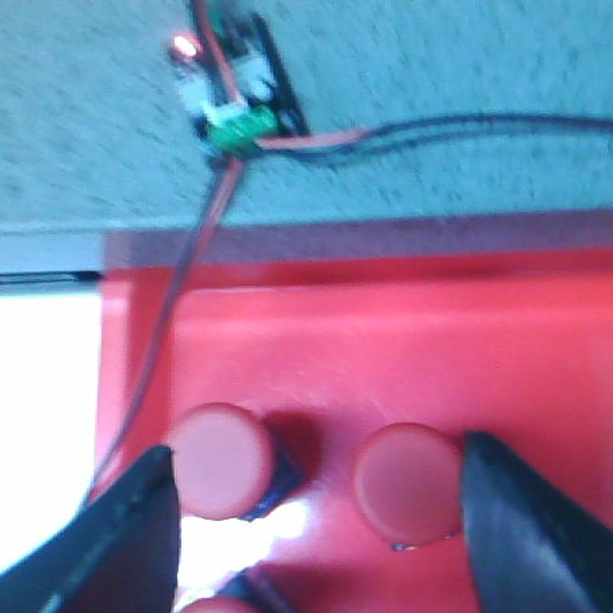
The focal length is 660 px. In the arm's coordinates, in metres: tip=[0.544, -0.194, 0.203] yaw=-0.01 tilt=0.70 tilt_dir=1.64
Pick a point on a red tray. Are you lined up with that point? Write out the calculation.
Red tray: at (605, 361)
Spot straight below the gripper: (351, 514)
Error right in the image ≈ 0.107 m
Error up in the image ≈ 0.063 m
Image right, in the arm's axes = (cos(yaw), sin(yaw)) = (cos(-0.01), sin(-0.01)) = (1.000, -0.010)
Image up, in the arm's axes = (-sin(yaw), cos(yaw)) = (0.010, 1.000)
Move = error right * image right + error up * image up = 0.107 * (1.000, -0.010) + 0.063 * (0.010, 1.000) = (0.108, 0.062) m
New position = tip + move = (0.544, -0.194) + (0.108, 0.062) = (0.652, -0.132) m
Distance to move = sqrt(0.108^2 + 0.062^2) = 0.125 m
Lined up (within 0.02 m)? 0.125 >= 0.02, so no
